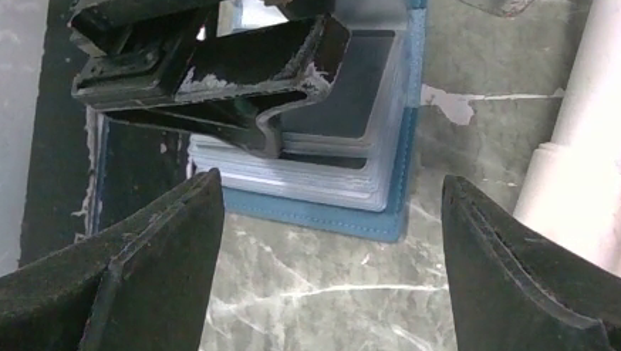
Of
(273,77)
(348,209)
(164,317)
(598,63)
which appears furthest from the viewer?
(348,209)

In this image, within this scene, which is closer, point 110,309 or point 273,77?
point 110,309

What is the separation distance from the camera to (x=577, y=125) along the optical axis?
7.09 inches

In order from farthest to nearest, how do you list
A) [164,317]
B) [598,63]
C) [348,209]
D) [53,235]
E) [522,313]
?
[53,235]
[348,209]
[598,63]
[164,317]
[522,313]

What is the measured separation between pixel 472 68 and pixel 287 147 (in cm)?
8.5

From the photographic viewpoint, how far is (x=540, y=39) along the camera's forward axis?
0.241m

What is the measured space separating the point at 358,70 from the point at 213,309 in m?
0.137

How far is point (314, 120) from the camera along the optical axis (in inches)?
9.90

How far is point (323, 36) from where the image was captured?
14.7 centimetres

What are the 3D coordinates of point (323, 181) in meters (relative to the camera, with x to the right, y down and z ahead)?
(0.006, 0.002, 0.260)

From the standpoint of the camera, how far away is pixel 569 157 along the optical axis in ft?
0.589

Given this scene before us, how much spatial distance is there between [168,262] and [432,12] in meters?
0.194

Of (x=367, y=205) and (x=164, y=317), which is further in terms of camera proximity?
(x=367, y=205)

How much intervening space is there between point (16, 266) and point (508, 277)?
13.67 inches

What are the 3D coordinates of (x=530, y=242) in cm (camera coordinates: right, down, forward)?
(3.5, 1.1, 9.8)

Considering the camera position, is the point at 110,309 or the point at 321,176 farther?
the point at 321,176

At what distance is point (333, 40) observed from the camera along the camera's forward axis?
0.150 metres

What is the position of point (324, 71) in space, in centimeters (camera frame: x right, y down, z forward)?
(0.4, -2.5, 14.8)

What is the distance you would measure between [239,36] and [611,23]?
11.1 cm

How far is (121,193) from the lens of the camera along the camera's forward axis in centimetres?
34.1

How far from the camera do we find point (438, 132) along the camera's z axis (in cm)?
26.0

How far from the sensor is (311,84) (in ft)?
0.476
